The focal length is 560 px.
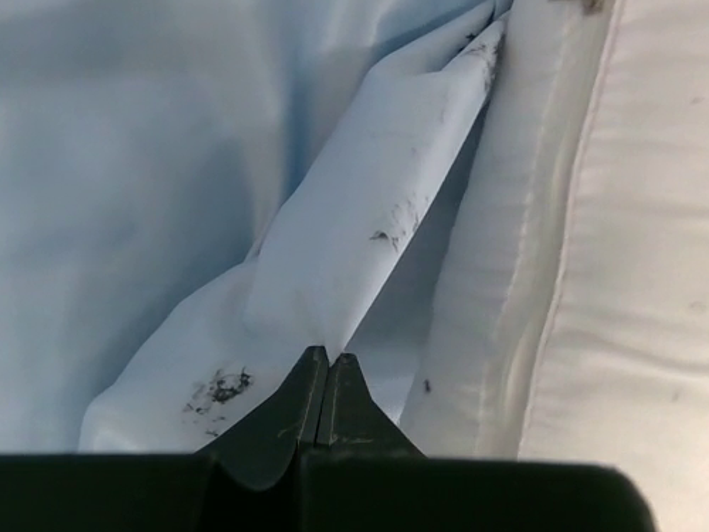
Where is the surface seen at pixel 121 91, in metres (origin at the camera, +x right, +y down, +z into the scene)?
(-0.075, -0.056, 0.179)

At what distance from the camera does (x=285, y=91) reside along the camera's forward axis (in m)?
0.20

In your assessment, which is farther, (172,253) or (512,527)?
(172,253)

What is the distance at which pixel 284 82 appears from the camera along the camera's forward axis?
20.3 centimetres

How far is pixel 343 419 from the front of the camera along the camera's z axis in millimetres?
91

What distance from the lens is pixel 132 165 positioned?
18.7 centimetres

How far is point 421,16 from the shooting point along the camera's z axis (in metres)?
0.22

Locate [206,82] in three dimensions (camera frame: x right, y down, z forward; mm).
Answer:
(-50, -62, 191)

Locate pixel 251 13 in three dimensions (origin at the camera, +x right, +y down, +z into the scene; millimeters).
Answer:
(-35, -85, 190)

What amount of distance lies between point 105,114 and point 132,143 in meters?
0.01

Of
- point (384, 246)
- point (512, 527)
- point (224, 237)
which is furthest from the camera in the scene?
point (224, 237)

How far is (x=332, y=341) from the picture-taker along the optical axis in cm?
14.1

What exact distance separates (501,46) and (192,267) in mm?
141

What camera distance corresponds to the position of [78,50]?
170 mm

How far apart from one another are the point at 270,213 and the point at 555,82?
0.11m

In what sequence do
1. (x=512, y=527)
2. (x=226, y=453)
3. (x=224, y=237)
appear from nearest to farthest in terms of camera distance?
1. (x=512, y=527)
2. (x=226, y=453)
3. (x=224, y=237)

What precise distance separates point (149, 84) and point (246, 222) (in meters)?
0.06

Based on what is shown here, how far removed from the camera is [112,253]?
0.635ft

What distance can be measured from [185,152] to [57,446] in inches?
4.87

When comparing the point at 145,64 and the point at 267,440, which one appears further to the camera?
the point at 145,64

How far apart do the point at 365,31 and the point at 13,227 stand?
0.14 m

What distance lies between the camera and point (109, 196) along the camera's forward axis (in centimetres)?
18.7

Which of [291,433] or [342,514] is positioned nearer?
[342,514]
